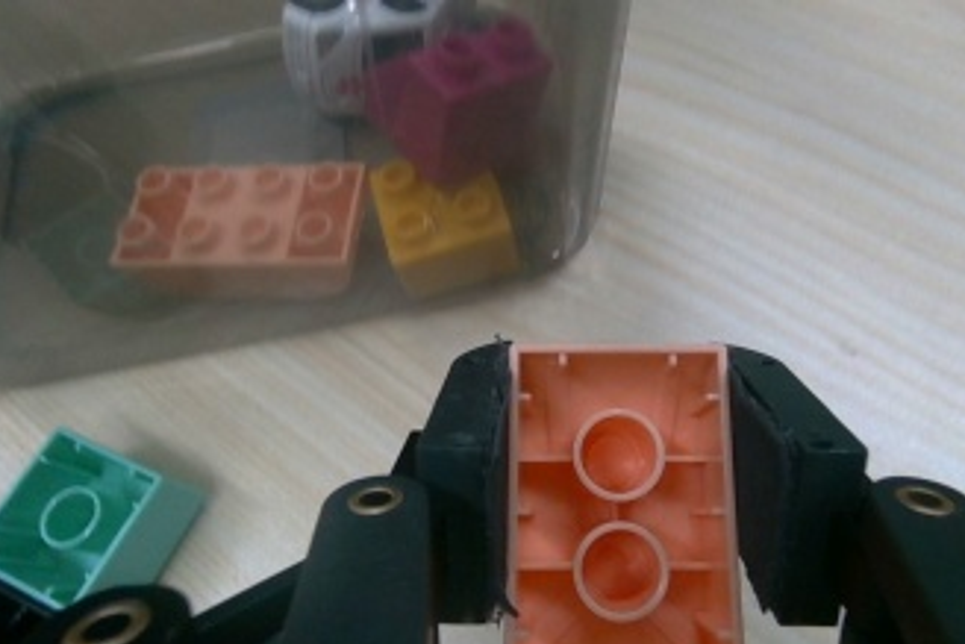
1. Horizontally in the image, is the orange flat brick at (236, 213) on the left or the right of the yellow brick at (442, 222)?
left
2. Which way, left or right, should the orange flat brick at (236, 213) be dragged across the image to reach the bin at (25, 354)?
left
3. What vertical direction in the picture is the bin at (25, 354) from the orange flat brick at (236, 213), up or down?
down
4. In the image, should the yellow brick at (442, 222) move up or down to reach the bin at (25, 354)?
down
